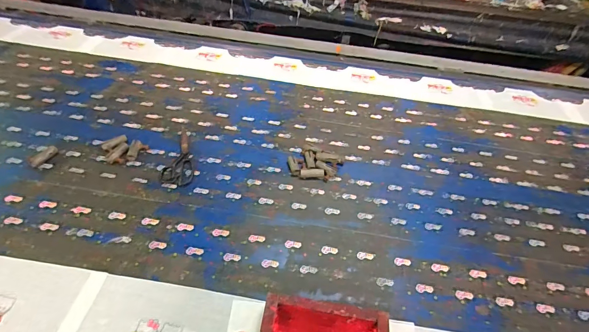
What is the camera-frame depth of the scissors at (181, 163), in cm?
82.3
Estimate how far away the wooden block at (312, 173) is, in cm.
81.1
